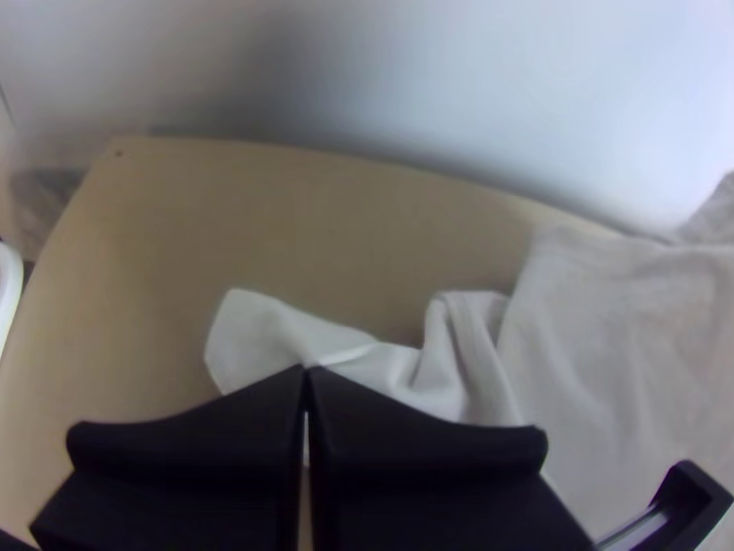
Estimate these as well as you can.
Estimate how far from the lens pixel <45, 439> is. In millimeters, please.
Somewhere near 134 mm.
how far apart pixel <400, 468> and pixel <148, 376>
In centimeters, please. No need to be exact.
Roughly 19 cm.
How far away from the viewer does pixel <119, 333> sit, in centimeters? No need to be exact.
18 cm, roughly.
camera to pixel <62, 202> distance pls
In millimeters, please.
It's roughly 544 mm from the lens.
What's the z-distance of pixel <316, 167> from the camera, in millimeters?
Roughly 286 mm.
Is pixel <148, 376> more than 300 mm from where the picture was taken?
no
